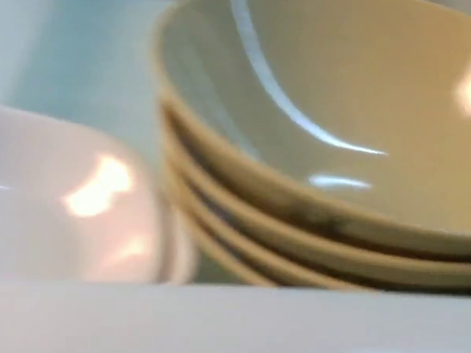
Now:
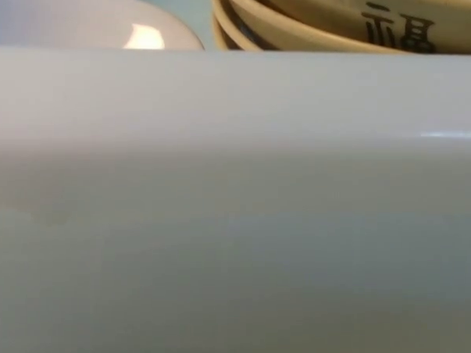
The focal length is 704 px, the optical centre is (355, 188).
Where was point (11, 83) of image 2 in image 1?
[7, 313]
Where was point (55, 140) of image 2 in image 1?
out of view
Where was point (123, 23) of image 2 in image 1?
[85, 156]
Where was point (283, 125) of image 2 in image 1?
out of view
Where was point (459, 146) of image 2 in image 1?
out of view
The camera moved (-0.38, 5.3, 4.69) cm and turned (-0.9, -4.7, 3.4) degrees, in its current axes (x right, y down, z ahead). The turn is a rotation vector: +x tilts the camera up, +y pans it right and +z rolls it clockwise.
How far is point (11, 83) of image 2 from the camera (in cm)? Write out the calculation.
Same point in image 1: (7, 313)
Lens distortion: small
With the camera's turn undone = (7, 313) rotated by (0.9, 4.7, -3.4) degrees = (84, 315)
Parallax in y = 315 - 83 = 232 px
Pixels from centre = 315 - 188 = 127 px
Depth = (focal length * move down - pixels from centre * move ahead) / parallax = (704 * 5.3 - 127 * 4.69) / 232 = (3731.2 - 595.63) / 232 = 3135.57 / 232 = 13.5 cm
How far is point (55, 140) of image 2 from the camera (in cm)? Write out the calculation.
Same point in image 1: out of view, so can't triangulate
Estimated depth ≈ 12.8 cm
